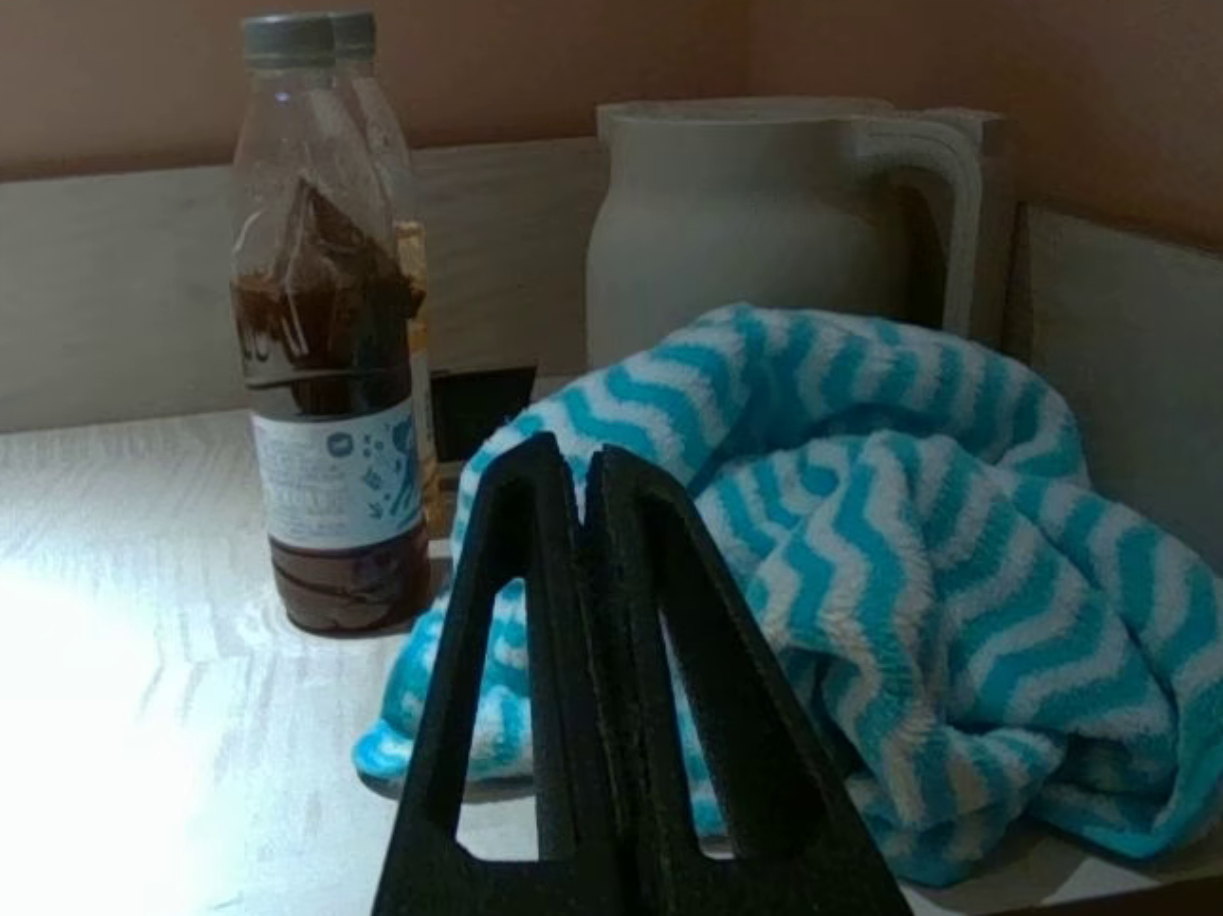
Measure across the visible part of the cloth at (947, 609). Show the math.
Real span ~ 21.6 cm
Endpoints: (615, 364), (1219, 810)
Span in pixels = sqrt((1219 - 615)**2 + (810 - 364)**2) = 751 px
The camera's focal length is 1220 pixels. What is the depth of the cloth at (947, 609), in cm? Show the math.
Depth = focal length * real span / span in pixels = 1220 * 21.6 / 751 = 35.1 cm
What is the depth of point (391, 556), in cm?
48.9
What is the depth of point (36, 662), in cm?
49.6
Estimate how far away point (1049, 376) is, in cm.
44.8
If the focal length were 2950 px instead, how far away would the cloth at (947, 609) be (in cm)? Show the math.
Depth = focal length * real span / span in pixels = 2950 * 21.6 / 751 = 84.8 cm
